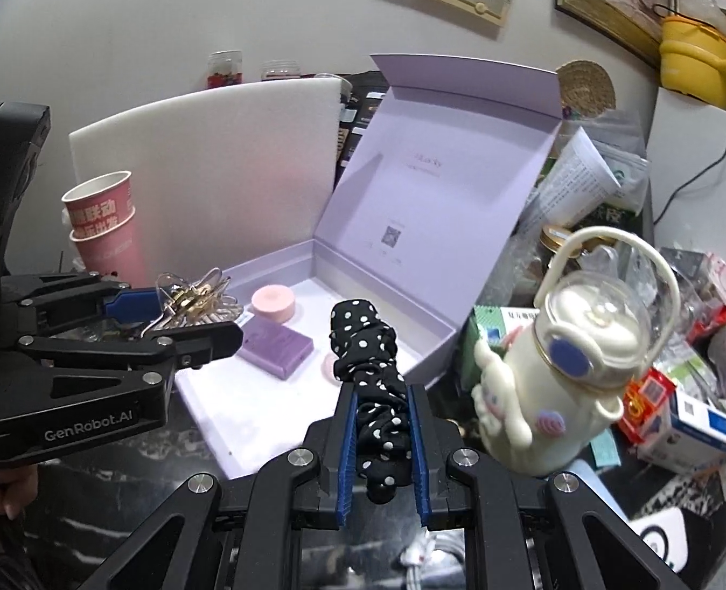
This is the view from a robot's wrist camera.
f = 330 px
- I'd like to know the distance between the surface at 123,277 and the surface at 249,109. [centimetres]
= 22.8
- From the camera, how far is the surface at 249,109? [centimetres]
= 29.3
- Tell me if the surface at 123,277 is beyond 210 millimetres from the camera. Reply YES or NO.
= YES.
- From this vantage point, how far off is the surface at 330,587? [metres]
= 0.156
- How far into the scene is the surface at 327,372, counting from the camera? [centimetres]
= 30.7
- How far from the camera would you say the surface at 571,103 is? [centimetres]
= 41.9
